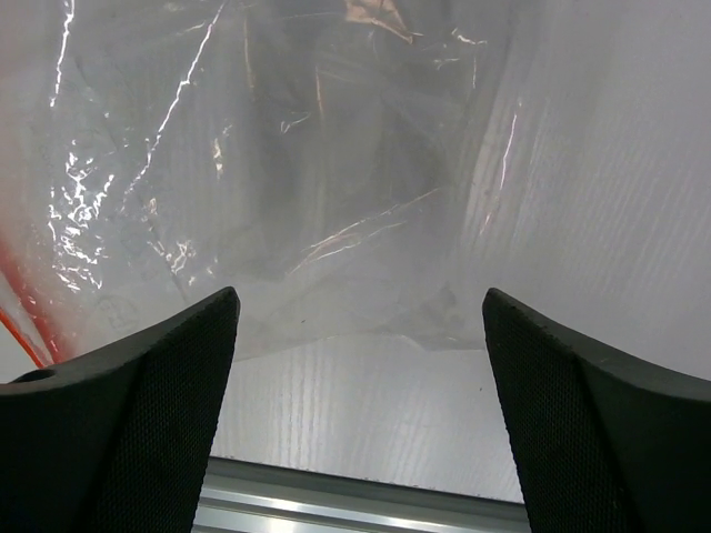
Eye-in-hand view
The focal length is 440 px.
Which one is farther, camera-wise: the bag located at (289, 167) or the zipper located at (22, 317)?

The zipper.

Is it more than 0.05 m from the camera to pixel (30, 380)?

Yes.

